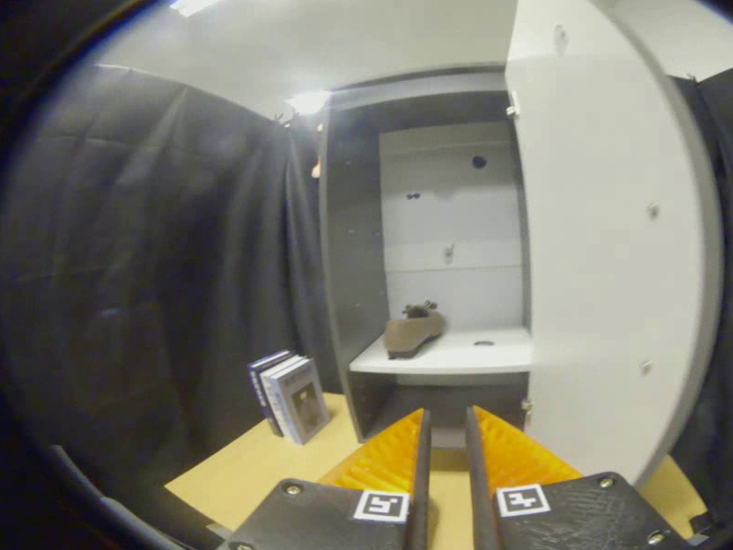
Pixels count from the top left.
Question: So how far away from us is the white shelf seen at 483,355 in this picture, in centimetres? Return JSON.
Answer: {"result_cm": 51.8}

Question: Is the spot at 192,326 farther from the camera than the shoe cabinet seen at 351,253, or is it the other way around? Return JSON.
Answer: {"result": "spot at 192,326"}

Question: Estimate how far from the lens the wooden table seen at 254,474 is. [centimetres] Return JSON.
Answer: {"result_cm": 55.7}

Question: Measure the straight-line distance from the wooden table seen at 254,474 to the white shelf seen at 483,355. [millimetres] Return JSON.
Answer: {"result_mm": 660}

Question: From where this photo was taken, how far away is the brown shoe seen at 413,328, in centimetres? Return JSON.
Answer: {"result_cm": 55.0}

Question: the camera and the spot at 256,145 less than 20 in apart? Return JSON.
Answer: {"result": false}

